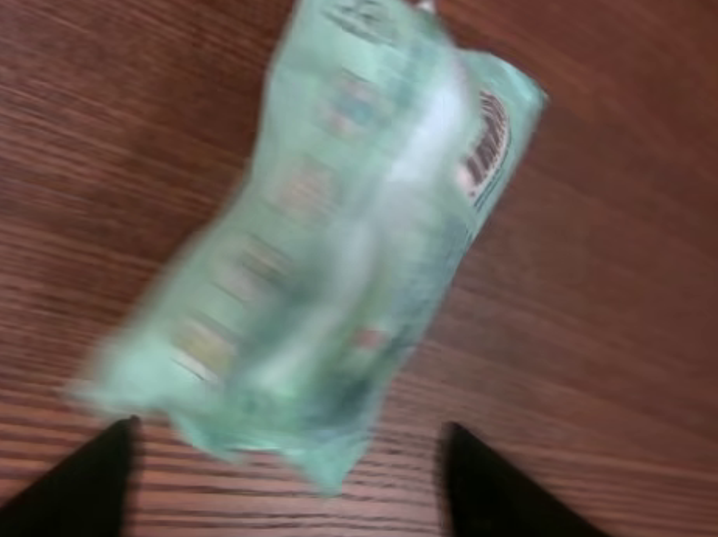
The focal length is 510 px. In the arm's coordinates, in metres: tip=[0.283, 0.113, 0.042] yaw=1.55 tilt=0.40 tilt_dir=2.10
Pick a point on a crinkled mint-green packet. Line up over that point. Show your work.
Crinkled mint-green packet: pixel (255, 353)
Spot straight below the gripper: (243, 375)
Error right in the picture ≈ 0.004 m
Error up in the picture ≈ 0.005 m
Picture right, in the arm's axes = (cos(yaw), sin(yaw)) = (cos(1.55), sin(1.55)) = (0.021, 1.000)
Picture up, in the arm's axes = (-sin(yaw), cos(yaw)) = (-1.000, 0.021)
Move = error right · picture right + error up · picture up = 0.004 · (0.021, 1.000) + 0.005 · (-1.000, 0.021) = (-0.005, 0.004) m
Target = tip + move = (0.283, 0.113) + (-0.005, 0.004) = (0.278, 0.117) m
Length of the move = √((-0.005)² + 0.004²) = 0.006 m
Lined up already (within 0.02 m)? 0.006 < 0.02, so yes
